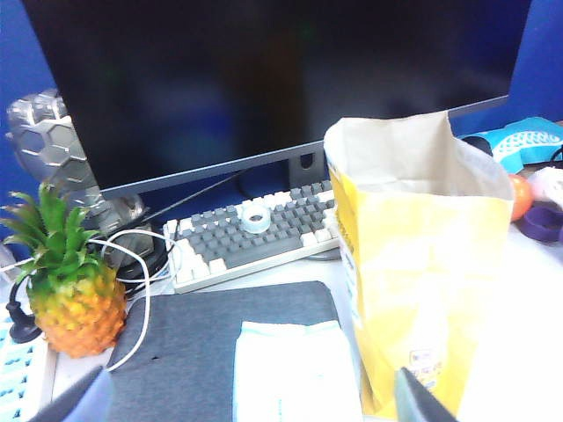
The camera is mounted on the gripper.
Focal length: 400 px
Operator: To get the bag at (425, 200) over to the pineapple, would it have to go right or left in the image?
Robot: left
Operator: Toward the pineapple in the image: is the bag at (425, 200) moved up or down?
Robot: down
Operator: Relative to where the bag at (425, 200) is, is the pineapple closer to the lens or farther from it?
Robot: farther
